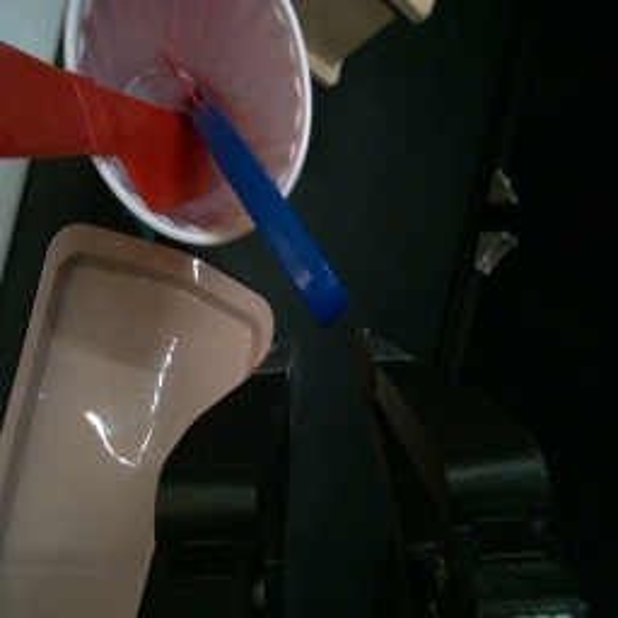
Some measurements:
[request] What distance is pixel (196, 512) from the camera at?
[reply] 7.1 cm.
[request] Point to the blue handle. Not visible? Then just say 'none'.
[reply] (269, 216)
